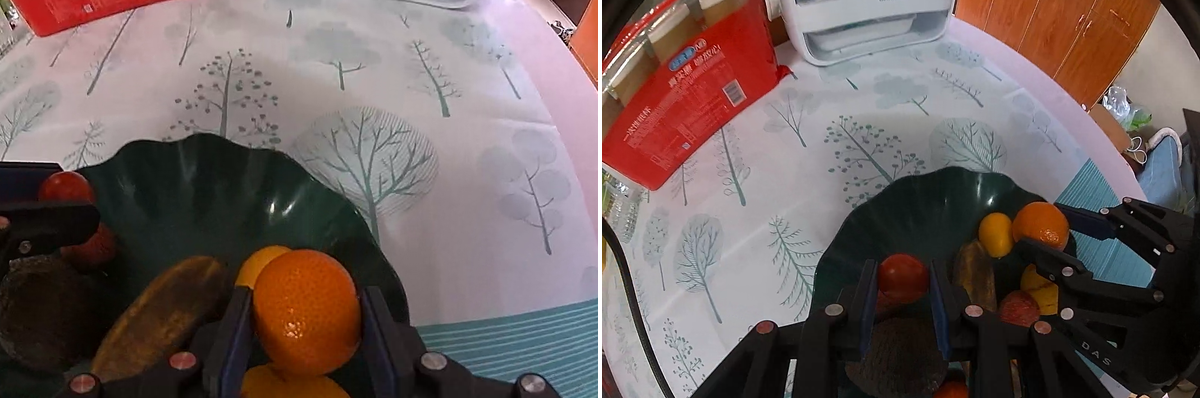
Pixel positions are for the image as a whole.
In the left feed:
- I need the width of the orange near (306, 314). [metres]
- around 0.035 metres
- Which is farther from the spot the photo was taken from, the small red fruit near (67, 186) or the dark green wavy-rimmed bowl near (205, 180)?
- the dark green wavy-rimmed bowl
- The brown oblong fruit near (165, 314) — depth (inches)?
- around 5.1 inches
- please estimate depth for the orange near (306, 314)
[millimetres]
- around 103 millimetres
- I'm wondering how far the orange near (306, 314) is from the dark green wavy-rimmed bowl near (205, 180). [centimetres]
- around 11.2 centimetres
